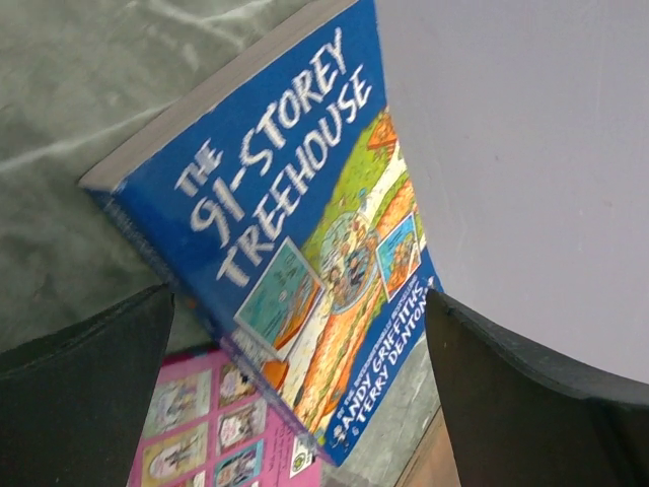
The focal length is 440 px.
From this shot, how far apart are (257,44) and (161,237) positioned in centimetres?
9.4

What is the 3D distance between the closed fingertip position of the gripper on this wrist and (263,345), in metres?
0.037

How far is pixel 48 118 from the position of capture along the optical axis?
0.123 m

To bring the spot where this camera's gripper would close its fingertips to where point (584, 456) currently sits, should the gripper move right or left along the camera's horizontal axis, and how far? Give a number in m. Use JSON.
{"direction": "right", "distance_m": 0.046}

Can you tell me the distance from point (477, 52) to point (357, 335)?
0.149 m

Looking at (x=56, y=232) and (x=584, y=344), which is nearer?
(x=56, y=232)

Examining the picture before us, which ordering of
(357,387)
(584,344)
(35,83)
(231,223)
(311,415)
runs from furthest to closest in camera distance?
1. (584,344)
2. (357,387)
3. (311,415)
4. (231,223)
5. (35,83)

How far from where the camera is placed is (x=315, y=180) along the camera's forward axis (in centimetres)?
18.0

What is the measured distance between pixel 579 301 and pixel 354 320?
0.186 m

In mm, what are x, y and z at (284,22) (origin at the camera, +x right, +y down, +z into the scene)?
(-17, -94, 186)

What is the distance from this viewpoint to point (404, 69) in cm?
23.1

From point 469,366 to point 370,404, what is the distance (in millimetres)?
158

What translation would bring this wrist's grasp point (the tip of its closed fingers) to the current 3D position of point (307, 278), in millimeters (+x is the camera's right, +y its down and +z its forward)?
(2, -3, 39)

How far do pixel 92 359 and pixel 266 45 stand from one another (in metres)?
0.137

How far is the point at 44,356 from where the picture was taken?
8.4 cm

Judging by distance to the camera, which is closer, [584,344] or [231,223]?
[231,223]

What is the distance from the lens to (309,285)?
0.623 ft

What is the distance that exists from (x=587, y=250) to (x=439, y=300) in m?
0.185

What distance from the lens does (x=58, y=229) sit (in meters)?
0.131

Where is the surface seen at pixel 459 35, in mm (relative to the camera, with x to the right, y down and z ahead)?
(62, -96, 202)

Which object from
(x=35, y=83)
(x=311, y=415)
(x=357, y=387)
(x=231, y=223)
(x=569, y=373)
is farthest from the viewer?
(x=357, y=387)

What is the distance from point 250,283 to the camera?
0.162 meters

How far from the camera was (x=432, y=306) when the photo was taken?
0.140 m

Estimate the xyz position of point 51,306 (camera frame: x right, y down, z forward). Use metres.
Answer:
(-0.085, 0.020, 0.133)

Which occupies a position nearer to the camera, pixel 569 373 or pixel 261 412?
pixel 569 373

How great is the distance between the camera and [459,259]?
1.128ft

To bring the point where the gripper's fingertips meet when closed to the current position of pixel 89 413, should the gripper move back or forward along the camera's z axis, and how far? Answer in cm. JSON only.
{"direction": "back", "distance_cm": 5.5}
